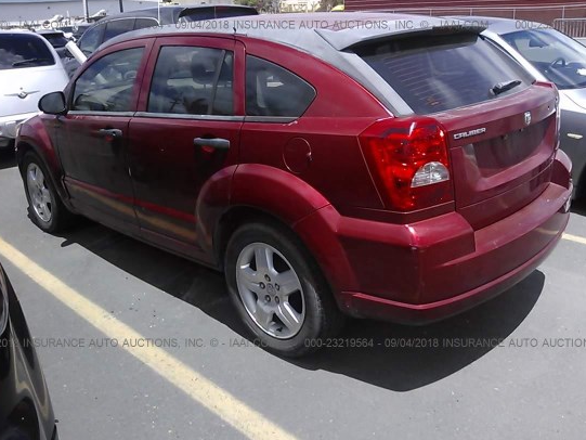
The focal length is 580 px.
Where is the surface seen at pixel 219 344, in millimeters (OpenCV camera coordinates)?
(-428, 721, 3379)

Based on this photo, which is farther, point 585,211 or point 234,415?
point 585,211

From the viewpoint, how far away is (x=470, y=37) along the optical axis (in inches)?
130

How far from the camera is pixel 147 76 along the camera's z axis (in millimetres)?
3693

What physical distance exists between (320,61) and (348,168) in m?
0.60

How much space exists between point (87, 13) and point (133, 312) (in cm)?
3736

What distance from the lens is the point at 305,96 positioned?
2.80 metres

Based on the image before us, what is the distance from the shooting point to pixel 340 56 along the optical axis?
9.02ft

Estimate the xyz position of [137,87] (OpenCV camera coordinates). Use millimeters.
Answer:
(-1009, -859, 3751)

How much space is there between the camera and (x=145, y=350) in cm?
335

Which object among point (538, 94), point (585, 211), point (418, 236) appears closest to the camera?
point (418, 236)

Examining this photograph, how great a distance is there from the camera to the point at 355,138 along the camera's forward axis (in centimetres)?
253

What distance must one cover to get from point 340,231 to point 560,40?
4.50m

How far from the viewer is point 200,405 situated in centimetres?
286

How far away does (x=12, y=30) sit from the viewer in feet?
27.3

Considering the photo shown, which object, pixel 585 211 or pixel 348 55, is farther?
pixel 585 211

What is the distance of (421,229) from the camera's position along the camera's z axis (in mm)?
2493

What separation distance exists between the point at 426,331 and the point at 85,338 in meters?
2.03

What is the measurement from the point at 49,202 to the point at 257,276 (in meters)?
2.75

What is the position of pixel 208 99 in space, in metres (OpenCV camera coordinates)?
(-0.48, -0.68, 3.28)

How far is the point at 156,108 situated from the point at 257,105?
893 mm

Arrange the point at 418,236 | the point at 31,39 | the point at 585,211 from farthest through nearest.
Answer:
the point at 31,39 → the point at 585,211 → the point at 418,236

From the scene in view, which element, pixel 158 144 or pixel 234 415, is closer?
pixel 234 415
